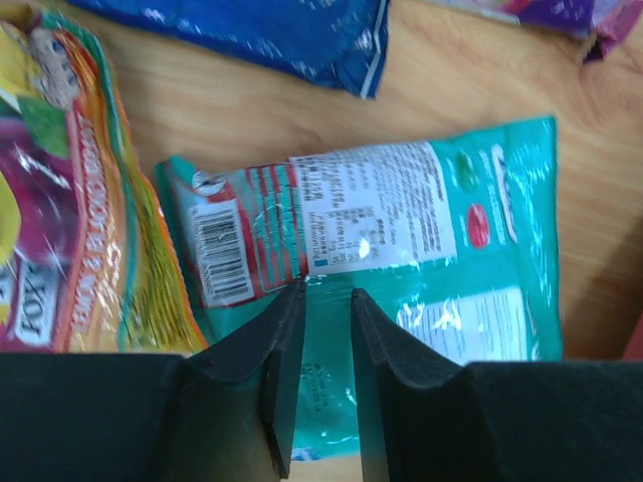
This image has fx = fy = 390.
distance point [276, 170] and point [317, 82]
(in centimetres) 4.2 cm
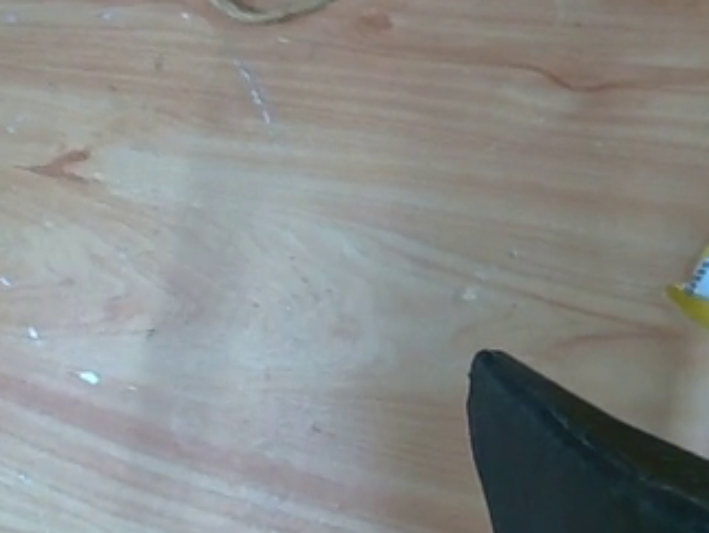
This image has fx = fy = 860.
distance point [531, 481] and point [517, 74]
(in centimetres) 14.9 cm
